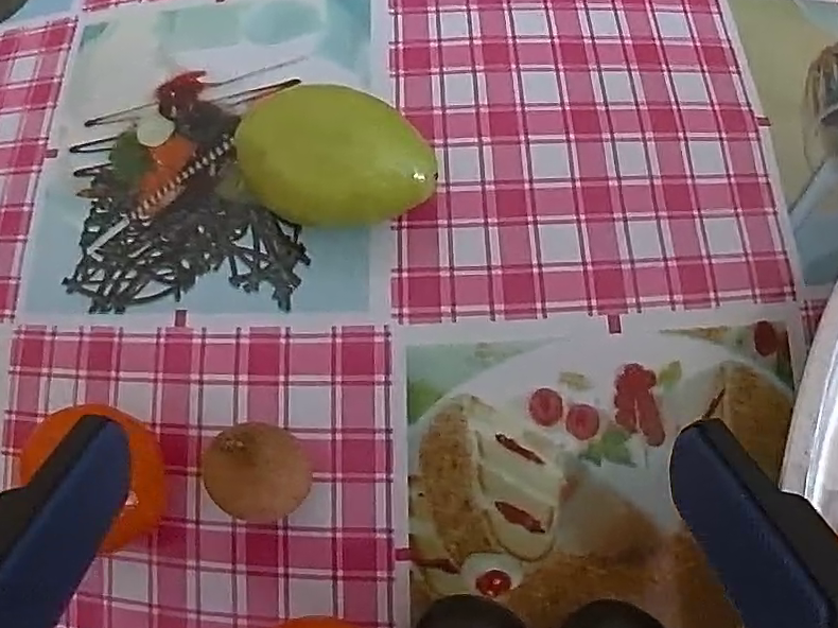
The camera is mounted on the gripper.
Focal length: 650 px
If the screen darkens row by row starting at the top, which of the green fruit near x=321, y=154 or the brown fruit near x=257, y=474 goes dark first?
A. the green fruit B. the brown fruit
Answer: A
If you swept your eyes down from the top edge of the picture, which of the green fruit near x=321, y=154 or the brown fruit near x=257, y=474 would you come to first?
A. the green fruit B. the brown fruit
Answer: A
